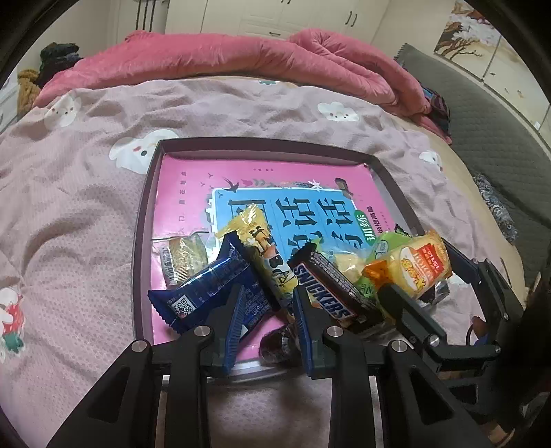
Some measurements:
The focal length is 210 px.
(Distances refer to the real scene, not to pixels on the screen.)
Determine the distance from point [393, 205] to point [248, 382].
=> 0.277 meters
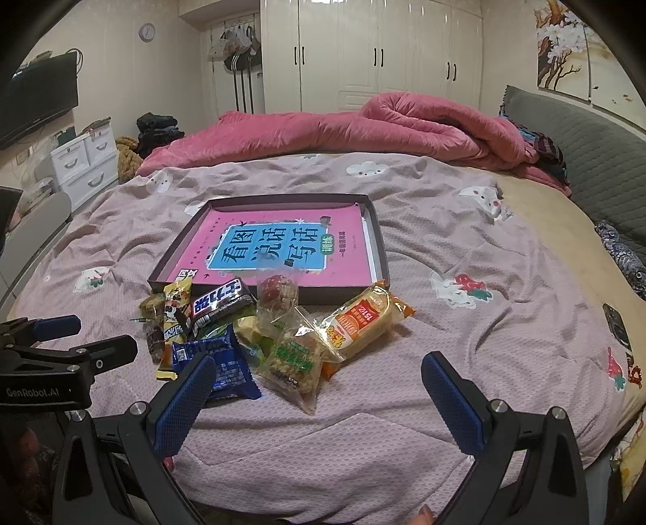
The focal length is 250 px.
Determine the distance from point [259, 392] to point [424, 288].
=> 0.225 meters
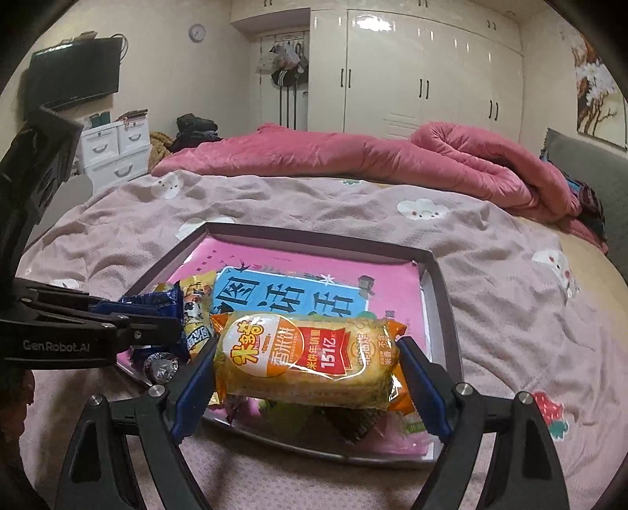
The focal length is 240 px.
Determine the distance from point [223, 365] to point [175, 146].
=> 2.002 meters
